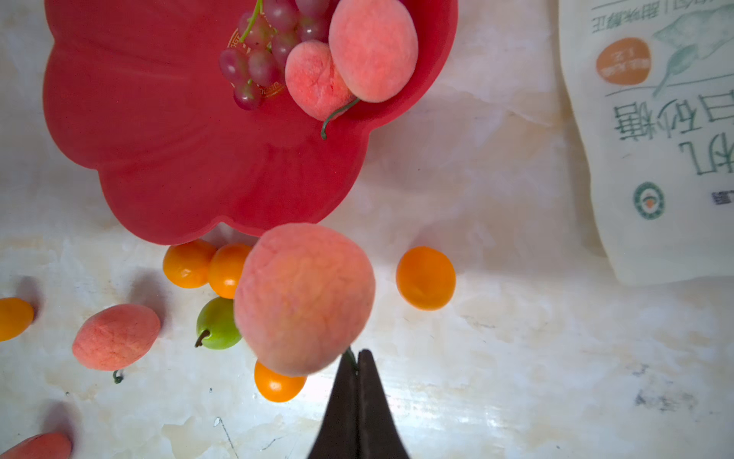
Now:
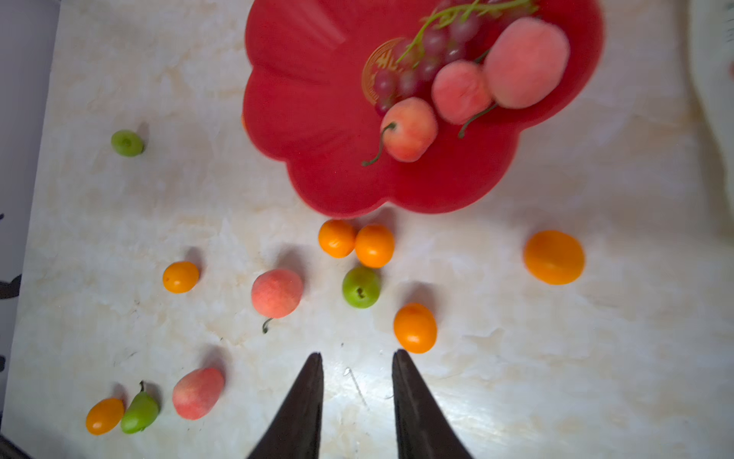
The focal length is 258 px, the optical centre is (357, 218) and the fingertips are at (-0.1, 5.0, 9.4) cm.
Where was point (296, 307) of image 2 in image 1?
[147, 351]
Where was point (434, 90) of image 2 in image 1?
[285, 76]
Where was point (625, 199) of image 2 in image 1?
[500, 206]
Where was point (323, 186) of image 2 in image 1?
[152, 202]
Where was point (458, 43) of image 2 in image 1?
[311, 17]
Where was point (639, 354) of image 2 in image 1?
[516, 378]
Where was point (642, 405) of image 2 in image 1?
[519, 433]
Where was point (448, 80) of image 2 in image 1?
[295, 65]
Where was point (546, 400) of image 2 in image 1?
[427, 437]
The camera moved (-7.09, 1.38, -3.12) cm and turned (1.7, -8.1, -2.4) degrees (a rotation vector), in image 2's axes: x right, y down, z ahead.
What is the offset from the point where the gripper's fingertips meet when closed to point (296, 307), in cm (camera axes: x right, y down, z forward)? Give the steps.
In image 1: (147, 351)
Lens distortion: small
Corrected for the turn = (147, 351) rotated by (-1.7, 8.1, 2.4) degrees = (194, 340)
Disparity in x = 194 − 296 = -102 px
Pixels from centre = 194 − 357 = -163 px
Depth = (focal length × move right − pixels from centre × move ahead) / disparity = (258 × (-7.09) − (-163) × (-3.12)) / (-102) = (-1829.22 − 508.56) / (-102) = -2337.78 / (-102) = 22.9 cm
Right of the camera ≈ -5.4 cm
Down from the camera ≈ 7.5 cm
Offset = (right, down, depth) − fingertips = (-5.4, 7.5, 22.9) − (-0.1, 5.0, 9.4) = (-5.3, 2.5, 13.5) cm
Between the fingers? no
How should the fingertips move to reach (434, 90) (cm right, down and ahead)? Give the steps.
In image 1: (285, 76)
Lens distortion: small
Corrected for the turn = (285, 76) rotated by (-1.7, 8.1, 2.4) degrees = (329, 87)
Disparity in x = 329 − 434 = -105 px
Pixels from centre = 329 − 357 = -28 px
Depth = (focal length × move right − pixels from centre × move ahead) / disparity = (258 × (-7.09) − (-28) × (-3.12)) / (-105) = (-1829.22 − 87.36) / (-105) = -1916.58 / (-105) = 18.3 cm
Right of the camera ≈ 5.5 cm
Down from the camera ≈ -8.5 cm
Offset = (right, down, depth) − fingertips = (5.5, -8.5, 18.3) − (-0.1, 5.0, 9.4) = (5.6, -13.5, 8.9) cm
Between the fingers? no
